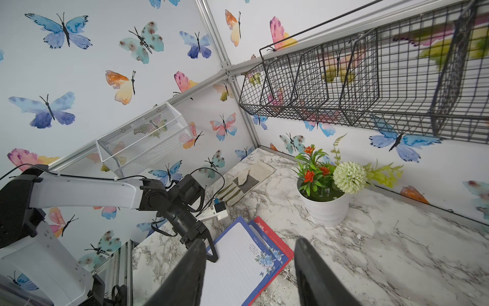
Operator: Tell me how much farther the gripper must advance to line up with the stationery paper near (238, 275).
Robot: 20.2 cm.
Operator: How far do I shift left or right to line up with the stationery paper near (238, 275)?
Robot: Left by 2.1 cm.
